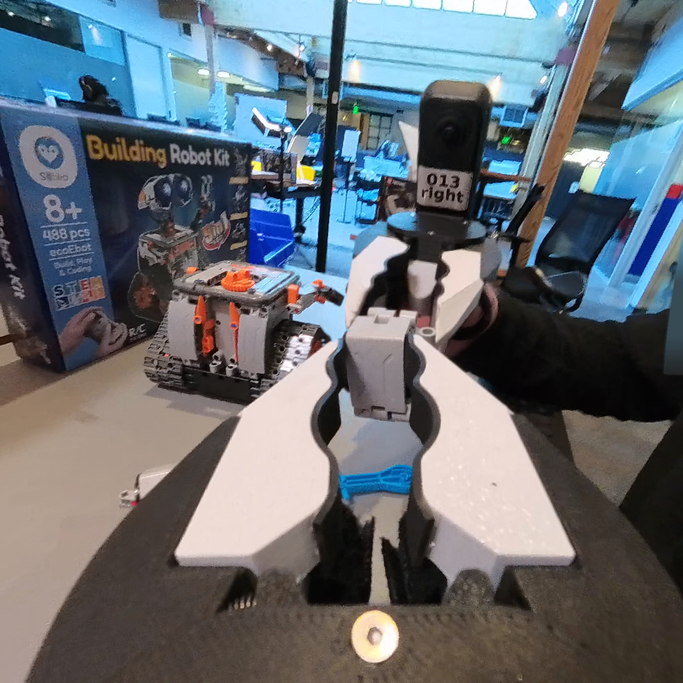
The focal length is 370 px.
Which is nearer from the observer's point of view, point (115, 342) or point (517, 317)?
point (517, 317)

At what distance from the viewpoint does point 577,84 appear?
316.6cm

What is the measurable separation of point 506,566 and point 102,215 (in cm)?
45.0

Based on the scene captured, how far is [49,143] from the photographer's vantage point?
0.342 m

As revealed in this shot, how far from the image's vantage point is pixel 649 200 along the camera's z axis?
12.746ft

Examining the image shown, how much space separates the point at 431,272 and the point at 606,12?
4.195 meters

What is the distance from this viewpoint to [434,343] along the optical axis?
164mm

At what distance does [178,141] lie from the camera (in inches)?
18.05

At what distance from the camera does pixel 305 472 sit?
0.077 meters

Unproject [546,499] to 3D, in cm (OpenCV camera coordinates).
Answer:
(4.0, 3.1, 6.5)

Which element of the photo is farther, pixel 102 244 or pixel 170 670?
pixel 102 244

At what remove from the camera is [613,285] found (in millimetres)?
4214

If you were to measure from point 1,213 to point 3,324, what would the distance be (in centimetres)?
21.1

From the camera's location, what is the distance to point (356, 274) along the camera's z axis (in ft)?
0.717

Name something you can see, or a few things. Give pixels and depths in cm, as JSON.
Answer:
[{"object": "grey brick assembly", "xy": [378, 379], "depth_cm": 15.0}, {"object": "tabletop", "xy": [45, 453], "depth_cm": 30.1}]

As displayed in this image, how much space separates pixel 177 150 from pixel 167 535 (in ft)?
1.602

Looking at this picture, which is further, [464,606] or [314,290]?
[314,290]

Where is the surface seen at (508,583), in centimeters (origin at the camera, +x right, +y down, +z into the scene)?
(2.8, 4.0, 5.4)
